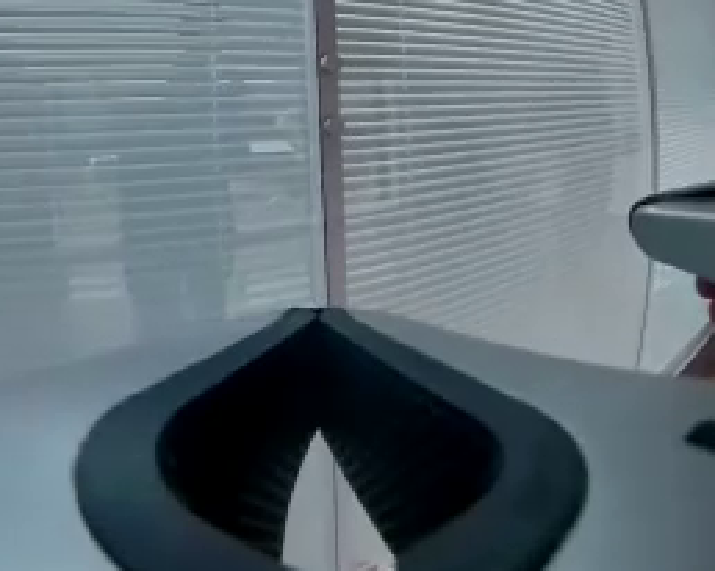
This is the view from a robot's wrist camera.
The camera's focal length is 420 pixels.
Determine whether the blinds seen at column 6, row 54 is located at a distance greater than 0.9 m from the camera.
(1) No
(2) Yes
1
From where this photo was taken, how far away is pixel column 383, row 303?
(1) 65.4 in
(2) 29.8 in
2
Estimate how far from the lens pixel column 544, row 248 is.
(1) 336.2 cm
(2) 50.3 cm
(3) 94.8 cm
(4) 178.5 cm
3
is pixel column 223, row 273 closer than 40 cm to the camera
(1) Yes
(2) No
2
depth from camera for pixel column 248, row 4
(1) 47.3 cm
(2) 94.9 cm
1
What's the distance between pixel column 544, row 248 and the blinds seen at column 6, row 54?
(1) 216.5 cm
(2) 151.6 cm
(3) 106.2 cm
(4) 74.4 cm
3
